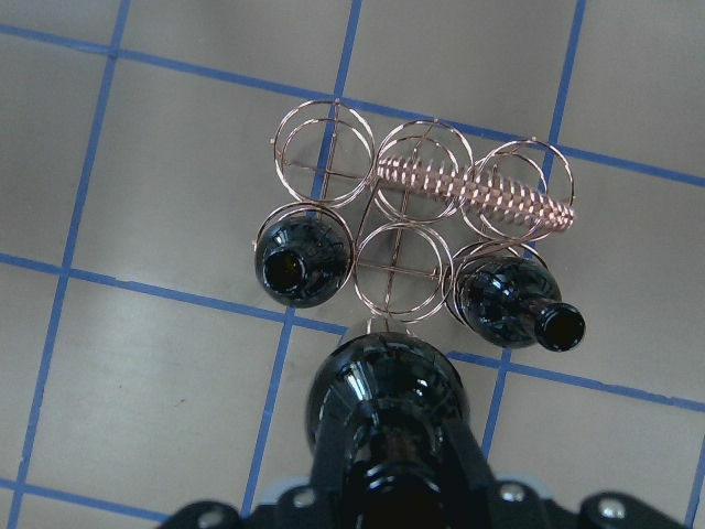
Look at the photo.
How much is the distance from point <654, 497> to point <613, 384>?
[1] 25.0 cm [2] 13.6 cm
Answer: 2
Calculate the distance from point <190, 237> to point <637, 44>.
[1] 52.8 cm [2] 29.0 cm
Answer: 1
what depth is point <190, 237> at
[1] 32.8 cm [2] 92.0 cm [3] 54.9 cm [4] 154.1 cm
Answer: 3
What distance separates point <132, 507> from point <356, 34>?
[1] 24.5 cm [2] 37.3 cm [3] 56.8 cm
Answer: 3
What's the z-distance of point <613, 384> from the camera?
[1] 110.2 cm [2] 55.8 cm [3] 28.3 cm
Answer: 2
